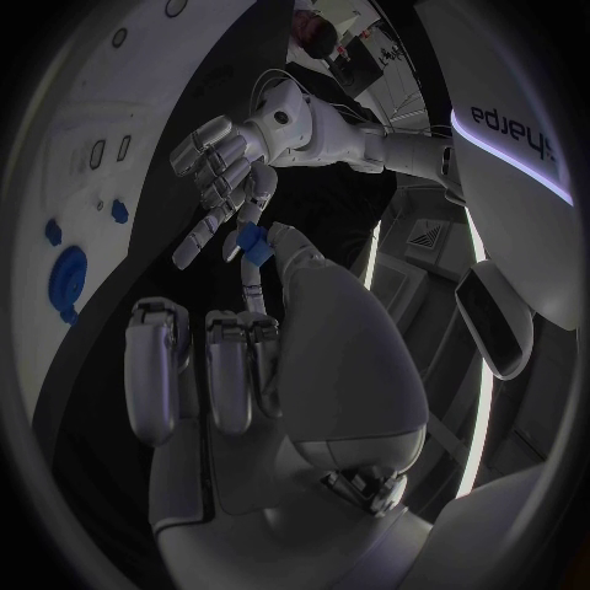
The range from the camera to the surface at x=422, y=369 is 1.9 m.
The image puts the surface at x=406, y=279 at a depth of 2.2 m.
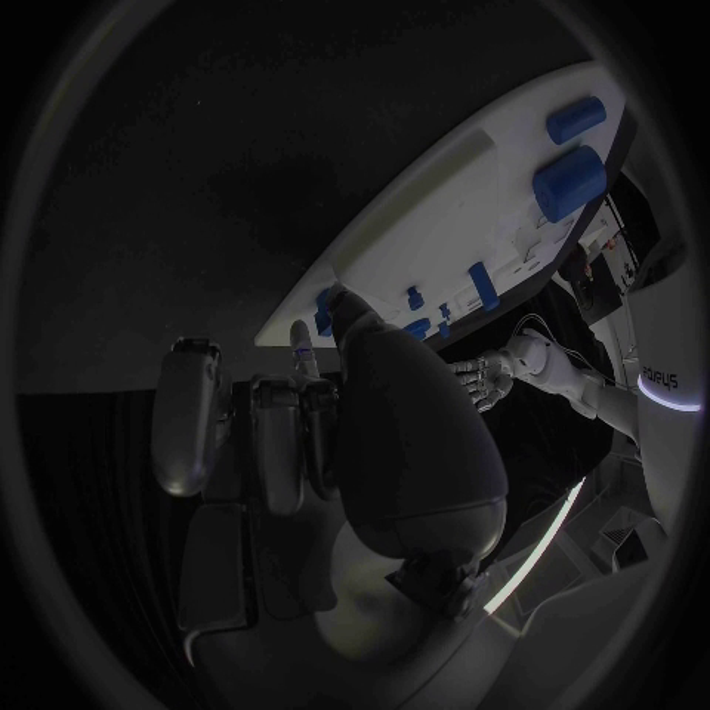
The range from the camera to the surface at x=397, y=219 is 0.1 m.
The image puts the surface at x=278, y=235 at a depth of 0.1 m.
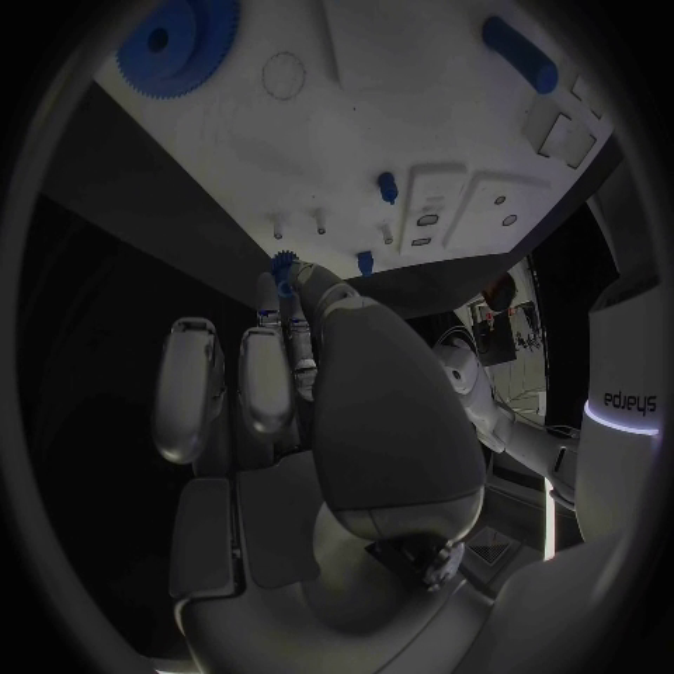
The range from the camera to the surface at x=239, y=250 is 0.2 m.
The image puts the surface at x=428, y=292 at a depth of 0.4 m.
